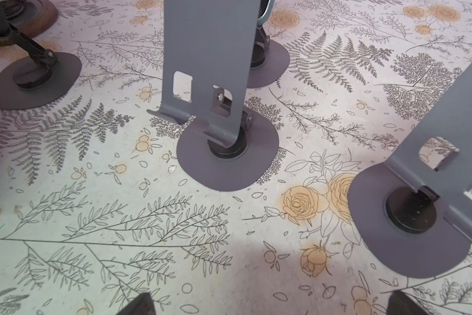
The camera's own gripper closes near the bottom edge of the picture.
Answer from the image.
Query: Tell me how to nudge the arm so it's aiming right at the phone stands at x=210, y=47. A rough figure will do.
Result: left by 0.03 m, up by 0.08 m
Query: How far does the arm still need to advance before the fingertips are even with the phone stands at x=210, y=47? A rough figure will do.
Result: 0.09 m
